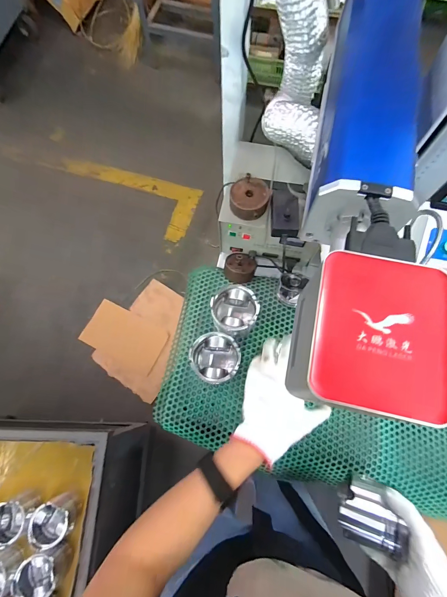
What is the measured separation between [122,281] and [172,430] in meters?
1.318

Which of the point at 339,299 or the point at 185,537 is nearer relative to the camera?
the point at 339,299

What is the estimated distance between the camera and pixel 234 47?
460 mm

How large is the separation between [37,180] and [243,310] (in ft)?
6.267

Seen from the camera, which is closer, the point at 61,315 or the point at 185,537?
the point at 185,537

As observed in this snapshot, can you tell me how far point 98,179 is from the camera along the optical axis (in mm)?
1689

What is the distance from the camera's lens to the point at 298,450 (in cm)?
55.4

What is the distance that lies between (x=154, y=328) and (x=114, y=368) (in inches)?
10.28

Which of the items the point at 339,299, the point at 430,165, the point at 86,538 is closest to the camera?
the point at 339,299

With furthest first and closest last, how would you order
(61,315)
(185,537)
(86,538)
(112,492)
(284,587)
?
(61,315)
(112,492)
(86,538)
(185,537)
(284,587)

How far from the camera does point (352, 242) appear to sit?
25.0 centimetres

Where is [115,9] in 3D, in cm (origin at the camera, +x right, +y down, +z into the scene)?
(-75.7, -202.2, 201.8)

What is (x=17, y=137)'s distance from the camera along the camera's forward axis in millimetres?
1811

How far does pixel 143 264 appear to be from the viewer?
1721mm

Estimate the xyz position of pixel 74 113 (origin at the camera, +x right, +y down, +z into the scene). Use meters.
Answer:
(-0.883, -1.095, 1.708)

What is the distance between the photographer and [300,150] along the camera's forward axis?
0.538 m

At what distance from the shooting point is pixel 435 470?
544mm

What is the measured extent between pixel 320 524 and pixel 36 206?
7.092 feet

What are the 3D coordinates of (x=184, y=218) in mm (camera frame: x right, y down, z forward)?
(-218, -445, 1613)

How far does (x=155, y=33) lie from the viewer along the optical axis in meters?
1.784

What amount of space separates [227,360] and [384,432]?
33.3 cm

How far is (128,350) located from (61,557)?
773 millimetres

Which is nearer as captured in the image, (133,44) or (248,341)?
(248,341)
